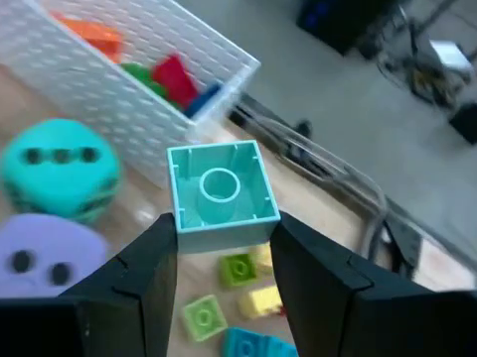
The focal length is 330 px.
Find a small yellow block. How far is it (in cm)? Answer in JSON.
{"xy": [258, 302], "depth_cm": 31.3}
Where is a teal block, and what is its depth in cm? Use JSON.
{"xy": [224, 202], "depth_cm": 10.1}
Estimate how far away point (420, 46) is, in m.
2.64
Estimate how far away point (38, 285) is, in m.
0.22
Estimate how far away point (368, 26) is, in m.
2.21
